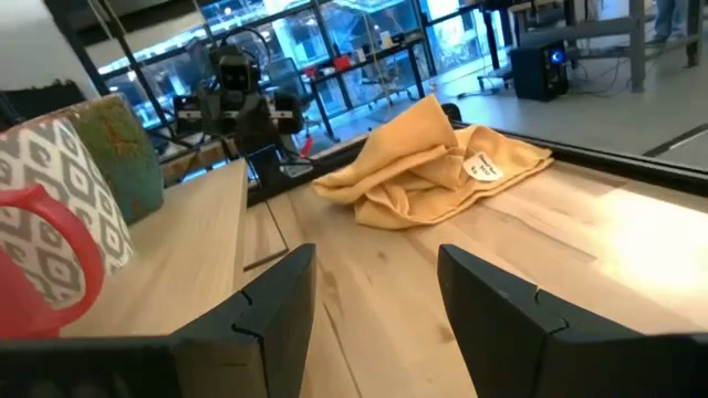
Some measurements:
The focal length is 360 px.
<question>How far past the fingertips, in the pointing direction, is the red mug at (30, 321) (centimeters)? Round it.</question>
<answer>2 cm.</answer>
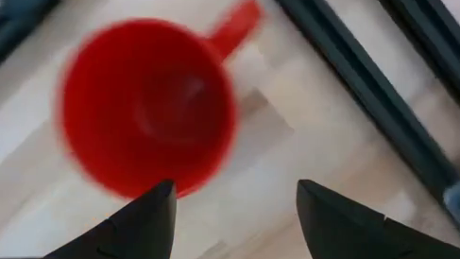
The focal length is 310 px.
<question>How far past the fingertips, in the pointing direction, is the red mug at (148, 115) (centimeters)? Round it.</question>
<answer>12 cm.</answer>
